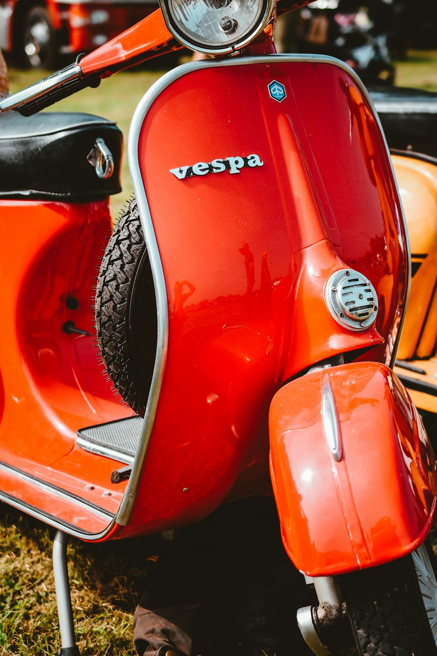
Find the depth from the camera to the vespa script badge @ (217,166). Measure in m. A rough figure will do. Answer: Its depth is about 1.45m.
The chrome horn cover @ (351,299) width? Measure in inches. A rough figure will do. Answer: It's about 3in across.
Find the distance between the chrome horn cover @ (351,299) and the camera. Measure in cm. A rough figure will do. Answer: About 141cm.
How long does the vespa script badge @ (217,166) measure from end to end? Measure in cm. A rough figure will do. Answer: My estimate is 13cm.
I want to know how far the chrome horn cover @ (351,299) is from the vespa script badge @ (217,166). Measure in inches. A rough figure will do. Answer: roughly 10in
